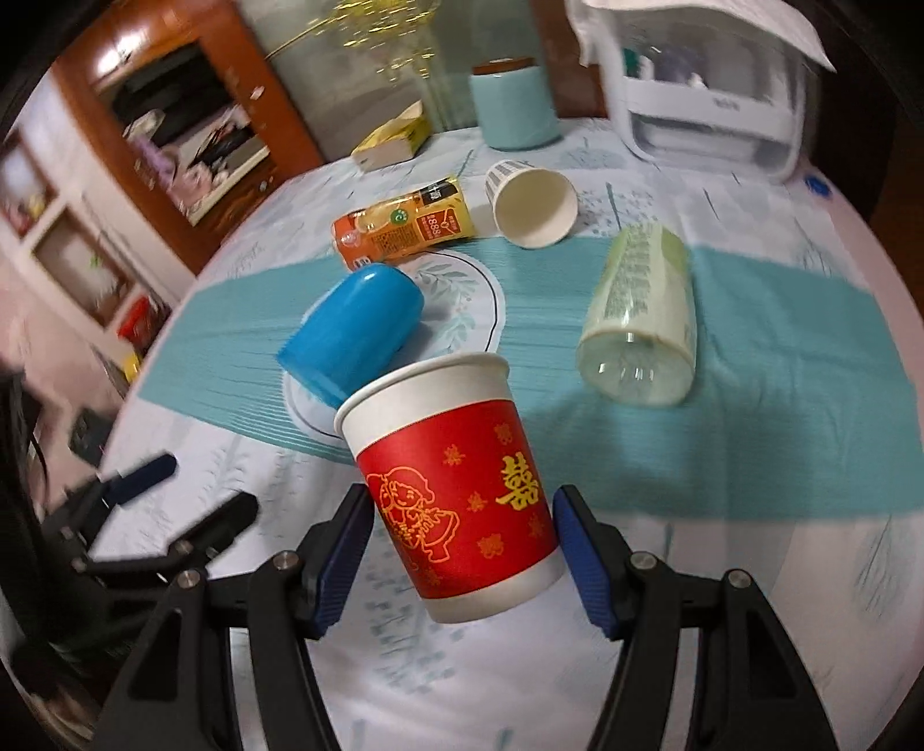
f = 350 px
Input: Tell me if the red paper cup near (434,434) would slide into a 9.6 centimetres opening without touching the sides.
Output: Yes.
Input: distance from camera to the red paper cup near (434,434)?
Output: It's 9.7 centimetres away.
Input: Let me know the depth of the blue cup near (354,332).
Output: Somewhere near 21.7 centimetres.
